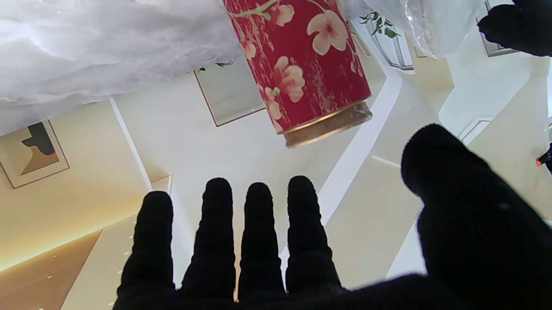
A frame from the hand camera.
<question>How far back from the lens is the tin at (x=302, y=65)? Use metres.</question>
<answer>0.198</answer>
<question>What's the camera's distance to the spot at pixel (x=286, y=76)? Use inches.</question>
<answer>8.0</answer>
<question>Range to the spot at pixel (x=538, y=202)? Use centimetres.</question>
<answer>76.0</answer>
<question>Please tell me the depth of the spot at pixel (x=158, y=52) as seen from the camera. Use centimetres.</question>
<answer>34.1</answer>
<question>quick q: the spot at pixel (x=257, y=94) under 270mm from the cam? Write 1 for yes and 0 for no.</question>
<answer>0</answer>
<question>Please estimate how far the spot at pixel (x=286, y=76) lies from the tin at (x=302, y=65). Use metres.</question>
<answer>0.016</answer>
